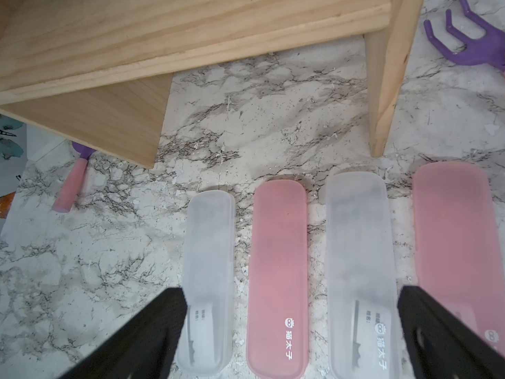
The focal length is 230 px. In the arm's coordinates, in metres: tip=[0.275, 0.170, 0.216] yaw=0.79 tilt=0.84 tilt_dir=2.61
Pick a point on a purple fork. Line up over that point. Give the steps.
Purple fork: at (486, 52)
Spot straight below the gripper: (332, 274)
Gap right in the image: about 0.217 m
Gap up in the image: about 0.254 m
Image right, in the arm's axes = (cos(yaw), sin(yaw)) = (cos(0.79), sin(0.79)) = (0.704, 0.710)
Image up, in the arm's axes = (-sin(yaw), cos(yaw)) = (-0.710, 0.704)
Move = gap right * image right + gap up * image up = 0.217 * (0.704, 0.710) + 0.254 * (-0.710, 0.704) = (-0.028, 0.333) m
Goal = tip + move = (0.275, 0.170) + (-0.028, 0.333) = (0.247, 0.503) m
Distance to move = sqrt((-0.028)^2 + 0.333^2) = 0.334 m
Lined up before the move (within 0.02 m)? 0.334 >= 0.02, so no
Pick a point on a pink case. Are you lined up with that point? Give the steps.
Pink case: at (277, 316)
Spot straight below the gripper: (332, 274)
Gap right in the image: about -0.069 m
Gap up in the image: about -0.046 m
Image right, in the arm's axes = (cos(yaw), sin(yaw)) = (cos(0.79), sin(0.79)) = (0.704, 0.710)
Image up, in the arm's axes = (-sin(yaw), cos(yaw)) = (-0.710, 0.704)
Move = gap right * image right + gap up * image up = -0.069 * (0.704, 0.710) + (-0.046) * (-0.710, 0.704) = (-0.016, -0.081) m
Goal = tip + move = (0.275, 0.170) + (-0.016, -0.081) = (0.259, 0.089) m
Distance to move = sqrt((-0.016)^2 + (-0.081)^2) = 0.083 m
Lined up (within 0.02 m)? 0.083 >= 0.02, so no
